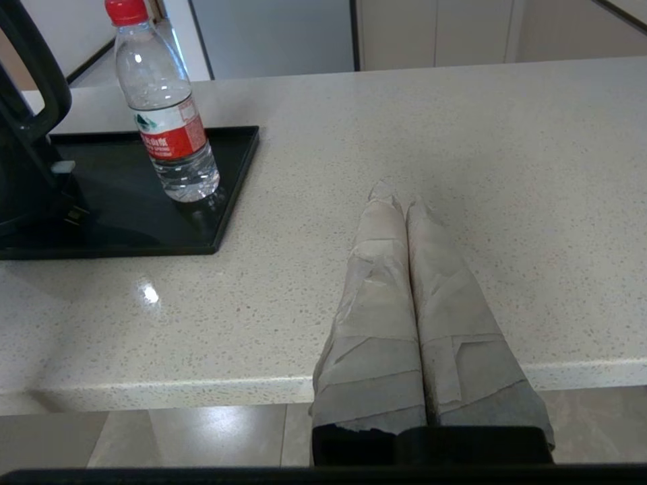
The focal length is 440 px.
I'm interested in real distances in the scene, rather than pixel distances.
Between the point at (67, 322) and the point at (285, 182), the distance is two hundred fifty-one millimetres.
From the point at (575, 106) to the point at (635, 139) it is one hundred one millimetres.
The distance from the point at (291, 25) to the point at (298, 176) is one thousand three hundred eighty-four millimetres.
